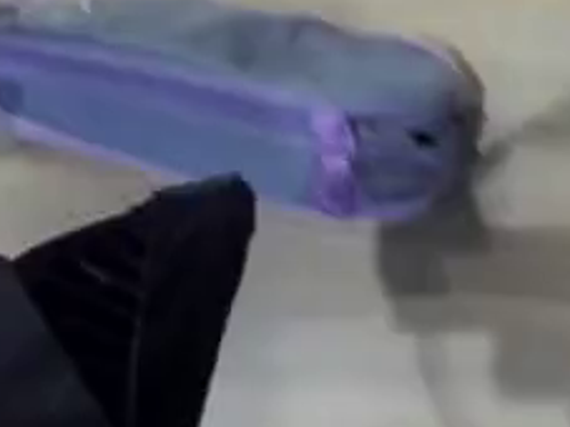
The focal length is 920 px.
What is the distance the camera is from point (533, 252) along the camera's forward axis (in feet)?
1.271

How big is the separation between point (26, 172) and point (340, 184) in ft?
0.622

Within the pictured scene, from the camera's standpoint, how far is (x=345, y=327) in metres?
0.411

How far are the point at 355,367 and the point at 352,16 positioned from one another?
155 millimetres

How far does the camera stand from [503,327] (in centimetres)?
39.2

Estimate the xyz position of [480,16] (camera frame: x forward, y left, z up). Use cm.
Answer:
(39.1, -8.5, 8.6)

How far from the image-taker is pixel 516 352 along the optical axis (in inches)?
15.39

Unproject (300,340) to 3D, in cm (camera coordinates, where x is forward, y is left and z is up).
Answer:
(41.7, -0.8, -5.5)

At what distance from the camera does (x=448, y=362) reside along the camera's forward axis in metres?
0.399

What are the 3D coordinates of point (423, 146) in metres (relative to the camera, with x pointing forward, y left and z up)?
(0.324, -0.049, 0.024)

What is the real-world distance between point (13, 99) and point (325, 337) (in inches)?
6.34

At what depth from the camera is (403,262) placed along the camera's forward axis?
1.324ft

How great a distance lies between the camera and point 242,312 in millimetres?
424

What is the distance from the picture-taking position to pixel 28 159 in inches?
17.68

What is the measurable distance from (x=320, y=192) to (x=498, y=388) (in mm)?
135

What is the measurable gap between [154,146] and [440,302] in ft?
0.455

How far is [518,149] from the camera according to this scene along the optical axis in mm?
388
